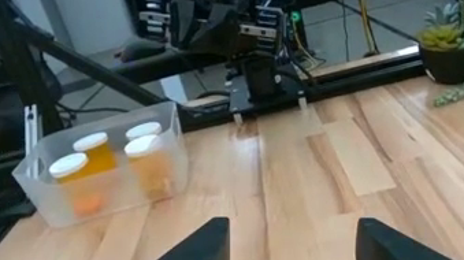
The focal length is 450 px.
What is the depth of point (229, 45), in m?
0.55
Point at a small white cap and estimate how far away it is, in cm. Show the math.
Position in the image: (70, 163)
Endpoints: (50, 172), (87, 158)
Size in pixels = sqrt((87 - 50)**2 + (172 - 158)**2) = 40 px
Physical size ~ 4.5 cm
Distance from the camera = focal length * physical size / size in pixels = 450 * 4.5 / 40 = 50.6 cm
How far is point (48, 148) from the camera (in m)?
0.61
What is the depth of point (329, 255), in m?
0.38
